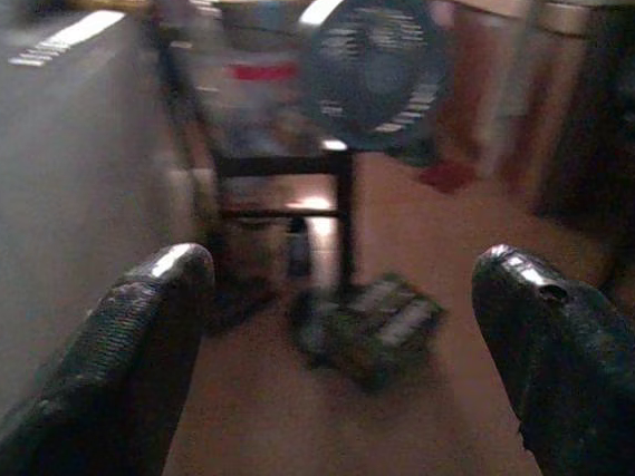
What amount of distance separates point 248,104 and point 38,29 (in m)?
0.477

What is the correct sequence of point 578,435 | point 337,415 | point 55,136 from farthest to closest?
point 337,415
point 55,136
point 578,435

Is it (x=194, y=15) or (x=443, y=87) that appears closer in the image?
(x=443, y=87)

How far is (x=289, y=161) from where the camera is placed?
1032mm

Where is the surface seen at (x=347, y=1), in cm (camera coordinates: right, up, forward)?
(4.2, 33.1, 64.0)

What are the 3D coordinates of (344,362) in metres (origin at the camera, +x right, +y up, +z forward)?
(0.056, -0.267, 0.972)

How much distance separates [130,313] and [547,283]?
2.65 inches

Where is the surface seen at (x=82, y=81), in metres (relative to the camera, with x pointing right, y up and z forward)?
(-0.273, 0.181, 0.527)

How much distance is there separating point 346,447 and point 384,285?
34.4 cm

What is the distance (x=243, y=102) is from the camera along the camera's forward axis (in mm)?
950

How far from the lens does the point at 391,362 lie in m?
0.884

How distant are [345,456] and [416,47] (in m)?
0.724

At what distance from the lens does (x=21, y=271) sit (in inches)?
14.35

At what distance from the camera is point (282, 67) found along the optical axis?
3.022ft

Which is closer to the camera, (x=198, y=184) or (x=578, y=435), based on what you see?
(x=578, y=435)

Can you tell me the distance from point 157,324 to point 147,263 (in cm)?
2.2

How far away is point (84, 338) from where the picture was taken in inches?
2.46

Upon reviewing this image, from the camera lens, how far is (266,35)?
3.021ft

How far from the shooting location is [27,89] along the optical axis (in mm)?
402

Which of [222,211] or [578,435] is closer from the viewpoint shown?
[578,435]

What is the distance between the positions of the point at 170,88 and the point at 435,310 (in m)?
0.727

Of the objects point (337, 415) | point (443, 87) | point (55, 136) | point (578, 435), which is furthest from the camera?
point (337, 415)

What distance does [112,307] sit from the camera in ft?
0.226
